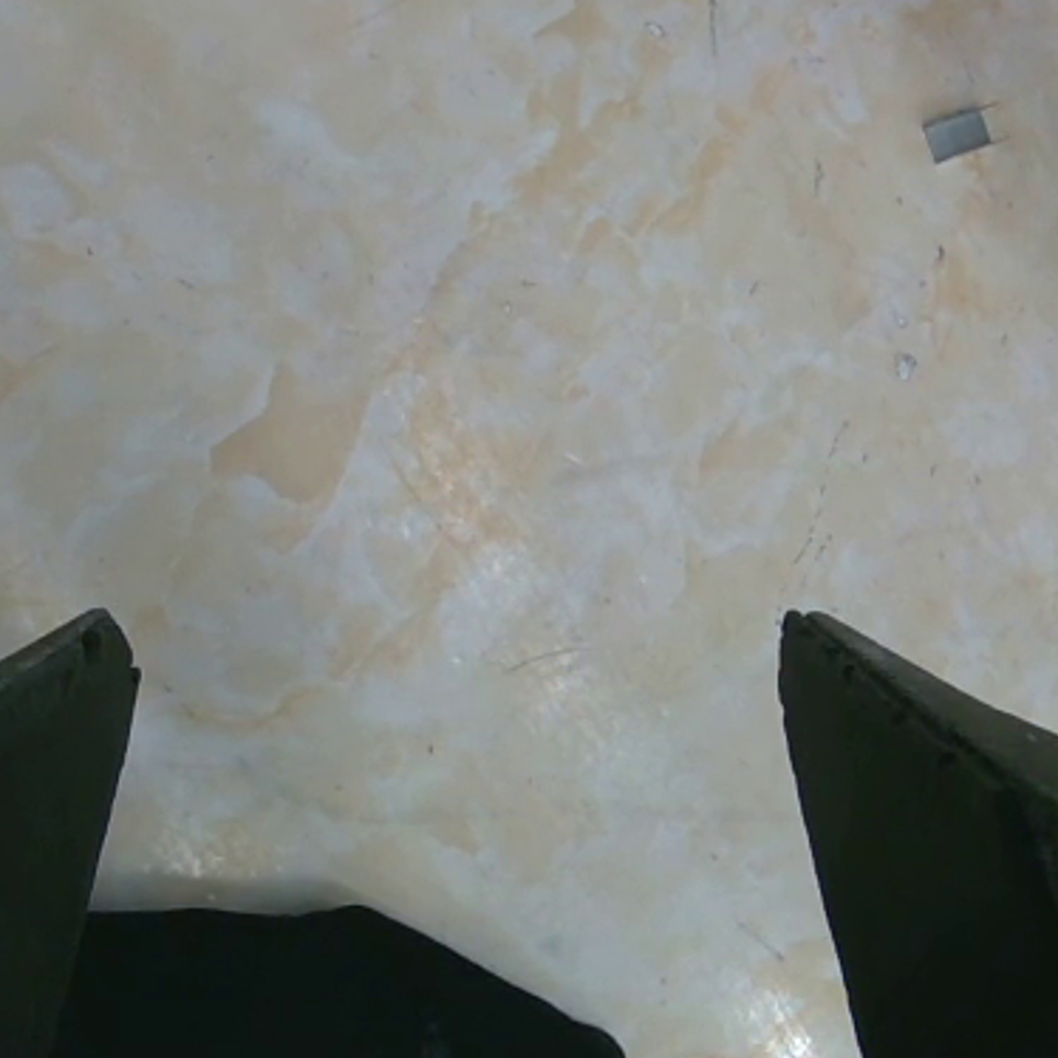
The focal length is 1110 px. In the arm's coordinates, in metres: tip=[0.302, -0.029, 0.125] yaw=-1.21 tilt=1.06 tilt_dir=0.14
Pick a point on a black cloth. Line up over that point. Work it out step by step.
Black cloth: at (326, 1045)
Where the gripper would land: (285, 655)
Error right in the picture: about 0.007 m
Error up in the picture: about -0.083 m
Picture right, in the arm's axes = (cos(yaw), sin(yaw)) = (cos(-1.21), sin(-1.21)) = (0.353, -0.936)
Picture up, in the arm's axes = (-sin(yaw), cos(yaw)) = (0.936, 0.353)
Move = error right * picture right + error up * picture up = 0.007 * (0.353, -0.936) + (-0.083) * (0.936, 0.353) = (-0.075, -0.036) m
Goal = tip + move = (0.302, -0.029) + (-0.075, -0.036) = (0.227, -0.065) m
Distance to move = sqrt((-0.075)^2 + (-0.036)^2) = 0.083 m
Lined up to begin with (within 0.02 m)? 0.083 >= 0.02, so no
